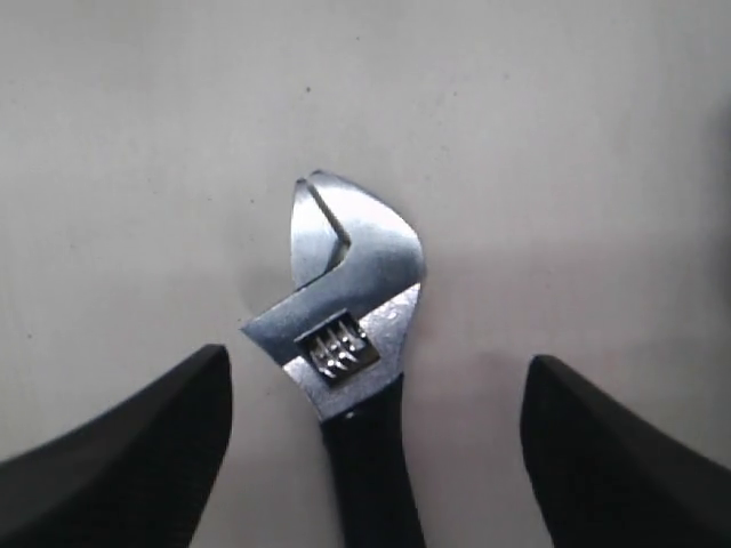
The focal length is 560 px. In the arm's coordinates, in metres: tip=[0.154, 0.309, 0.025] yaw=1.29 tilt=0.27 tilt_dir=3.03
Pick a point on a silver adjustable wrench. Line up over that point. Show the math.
Silver adjustable wrench: pixel (336, 333)
Where the gripper would land: (373, 376)
Offset right in the image ≈ -0.009 m
Offset up in the image ≈ 0.011 m
Image right, in the arm's axes = (cos(yaw), sin(yaw)) = (cos(1.29), sin(1.29)) = (0.277, 0.961)
Image up, in the arm's axes = (-sin(yaw), cos(yaw)) = (-0.961, 0.277)
Move = offset right * image right + offset up * image up = -0.009 * (0.277, 0.961) + 0.011 * (-0.961, 0.277) = (-0.013, -0.006) m
New position = tip + move = (0.154, 0.309) + (-0.013, -0.006) = (0.141, 0.303) m
Distance to move = sqrt((-0.013)^2 + (-0.006)^2) = 0.014 m
Already lined up (within 0.02 m)? 0.014 < 0.02, so yes
